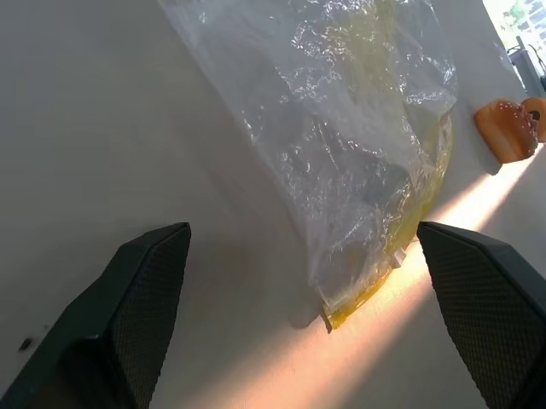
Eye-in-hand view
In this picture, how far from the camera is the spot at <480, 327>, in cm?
7.3 cm
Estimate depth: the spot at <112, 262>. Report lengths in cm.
7.1 cm
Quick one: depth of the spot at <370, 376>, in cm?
14.5 cm
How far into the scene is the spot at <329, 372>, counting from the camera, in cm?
13.3 cm
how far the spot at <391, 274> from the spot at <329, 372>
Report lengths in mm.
58 mm
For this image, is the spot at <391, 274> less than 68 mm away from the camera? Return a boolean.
false
